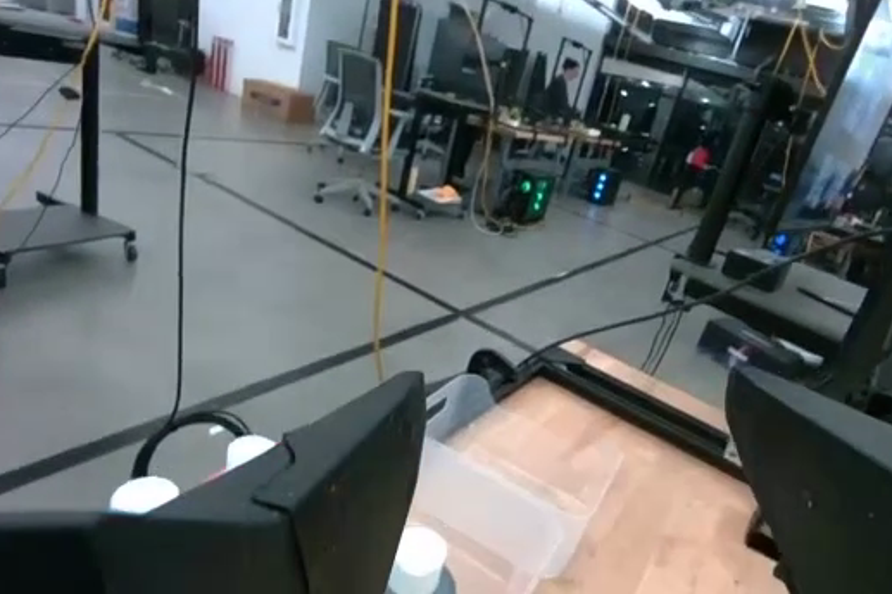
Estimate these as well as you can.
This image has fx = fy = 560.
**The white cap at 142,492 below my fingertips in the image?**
yes

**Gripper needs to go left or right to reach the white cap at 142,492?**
left

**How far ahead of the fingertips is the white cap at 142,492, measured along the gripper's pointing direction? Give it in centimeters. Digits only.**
12.2

